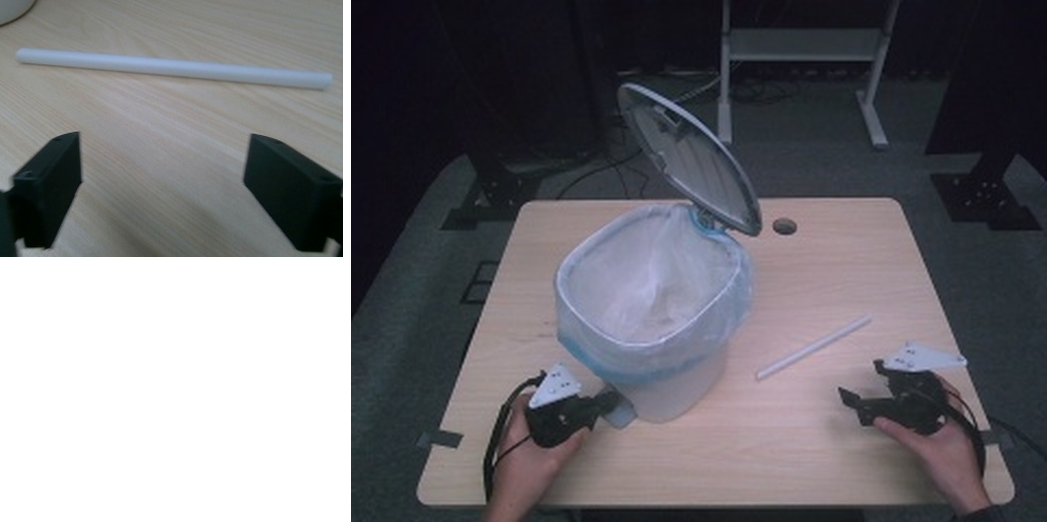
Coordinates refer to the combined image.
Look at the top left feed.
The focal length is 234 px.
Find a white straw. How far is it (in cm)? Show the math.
Pixel: (171, 66)
Edge pixels: (16, 54), (331, 82)
Size in the image = sqrt((331 - 16)^2 + (82 - 54)^2) = 316 px
Actual size: about 23.2 cm
Depth = focal length * actual size / size in the image = 234 * 23.2 / 316 = 17.2 cm
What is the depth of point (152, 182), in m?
0.131
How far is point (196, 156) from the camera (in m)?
0.140
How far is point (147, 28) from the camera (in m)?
0.207
